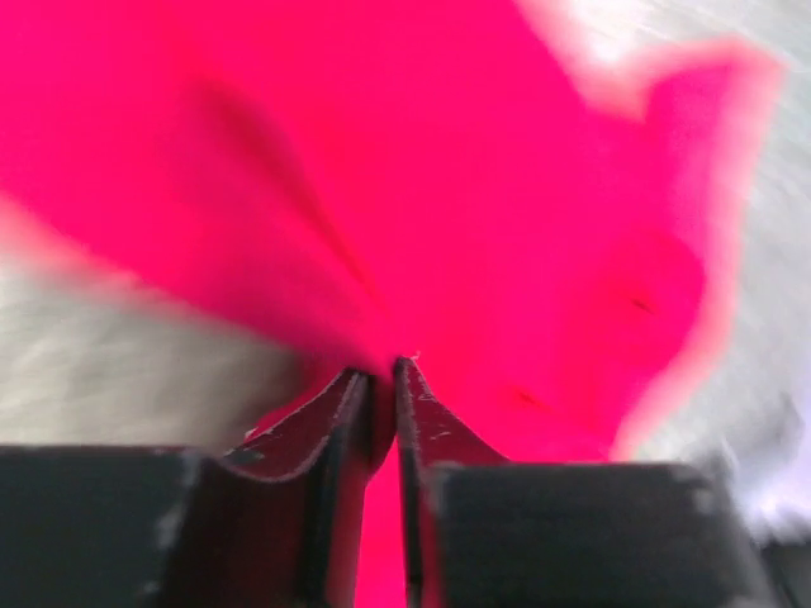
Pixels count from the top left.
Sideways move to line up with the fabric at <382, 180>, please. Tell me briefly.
Best guess: 5 mm left.
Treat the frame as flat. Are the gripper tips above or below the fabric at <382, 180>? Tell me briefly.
In the frame, the gripper tips are below the fabric at <382, 180>.
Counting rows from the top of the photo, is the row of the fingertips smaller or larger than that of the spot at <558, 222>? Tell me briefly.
The row number is larger for the fingertips.
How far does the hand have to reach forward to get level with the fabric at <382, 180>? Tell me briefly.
Estimated 104 mm.
